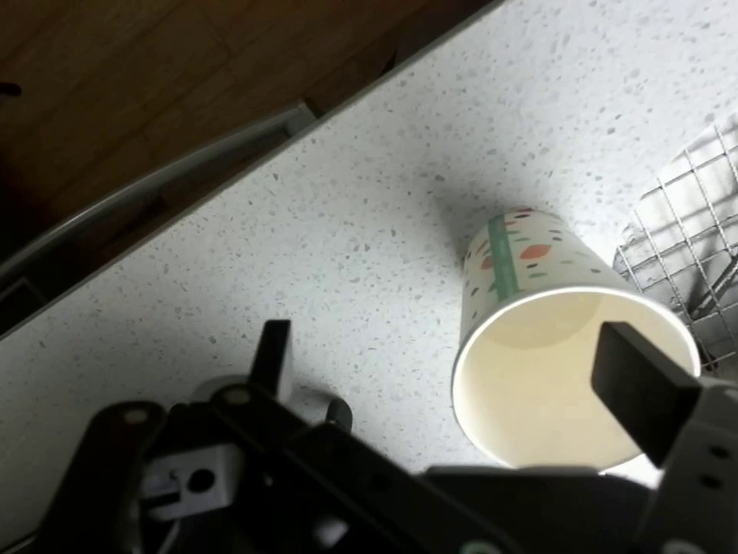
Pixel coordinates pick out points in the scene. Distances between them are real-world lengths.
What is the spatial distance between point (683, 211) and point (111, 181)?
1.196 metres

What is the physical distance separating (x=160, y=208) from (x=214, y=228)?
100.2 cm

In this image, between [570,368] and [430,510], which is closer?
[430,510]

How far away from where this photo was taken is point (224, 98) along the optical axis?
1212mm

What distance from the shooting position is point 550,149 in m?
0.285

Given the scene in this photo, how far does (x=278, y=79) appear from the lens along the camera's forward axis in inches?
46.86

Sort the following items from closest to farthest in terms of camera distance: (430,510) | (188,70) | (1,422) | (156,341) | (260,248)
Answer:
(430,510), (260,248), (156,341), (1,422), (188,70)

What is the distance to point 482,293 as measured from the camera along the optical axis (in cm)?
23.3

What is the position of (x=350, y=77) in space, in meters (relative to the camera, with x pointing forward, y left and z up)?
(1.187, 0.040, 0.420)

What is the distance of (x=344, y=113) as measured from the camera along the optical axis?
0.282m

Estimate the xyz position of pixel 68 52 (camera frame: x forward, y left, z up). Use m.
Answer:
(1.181, 0.648, 0.483)

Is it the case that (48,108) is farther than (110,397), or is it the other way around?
(48,108)

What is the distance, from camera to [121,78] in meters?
1.200

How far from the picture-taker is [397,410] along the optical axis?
366 mm

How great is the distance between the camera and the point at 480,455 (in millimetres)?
378

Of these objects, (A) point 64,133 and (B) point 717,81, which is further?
(A) point 64,133

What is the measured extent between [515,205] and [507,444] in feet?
0.403

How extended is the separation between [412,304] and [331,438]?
238 mm

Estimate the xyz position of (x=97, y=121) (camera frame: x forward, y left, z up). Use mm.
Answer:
(1246, 615, 353)

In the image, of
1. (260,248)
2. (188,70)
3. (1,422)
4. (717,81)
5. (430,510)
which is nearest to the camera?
(430,510)

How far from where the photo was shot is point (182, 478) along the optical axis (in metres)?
0.108

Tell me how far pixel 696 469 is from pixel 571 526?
2.2 centimetres

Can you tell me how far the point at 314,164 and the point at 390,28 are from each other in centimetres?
95.6
